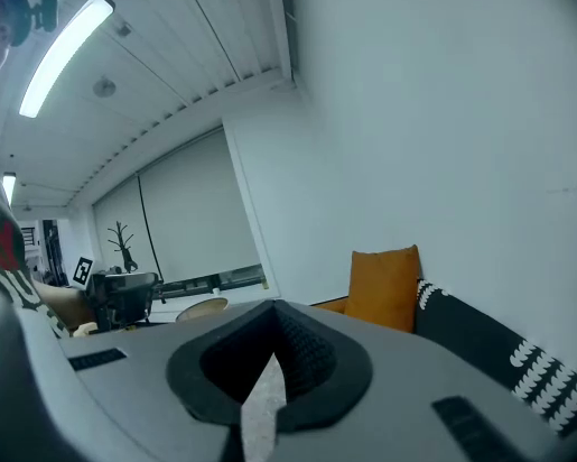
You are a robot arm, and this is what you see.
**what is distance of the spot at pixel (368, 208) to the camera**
44.5 in

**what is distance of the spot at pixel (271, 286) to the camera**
70.7 in

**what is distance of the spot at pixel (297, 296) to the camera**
70.1 in

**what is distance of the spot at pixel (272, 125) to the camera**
64.1 in

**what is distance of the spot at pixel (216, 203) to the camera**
73.8 in

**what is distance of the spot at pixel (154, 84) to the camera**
42.5 in

